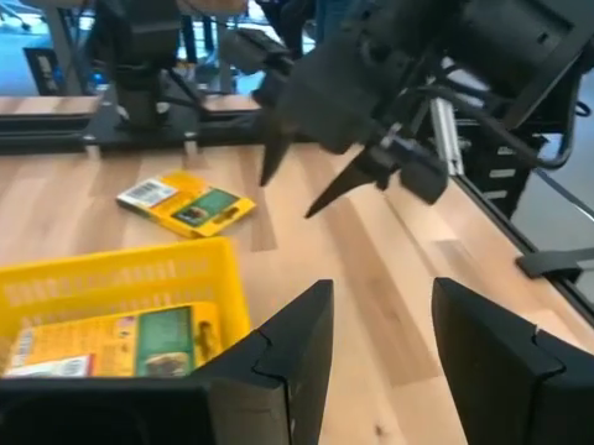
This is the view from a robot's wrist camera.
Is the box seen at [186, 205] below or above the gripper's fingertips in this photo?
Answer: above
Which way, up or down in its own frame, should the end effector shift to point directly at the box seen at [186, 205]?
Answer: down
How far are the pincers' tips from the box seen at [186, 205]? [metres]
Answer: 0.329 m
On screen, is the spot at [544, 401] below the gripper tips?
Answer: yes
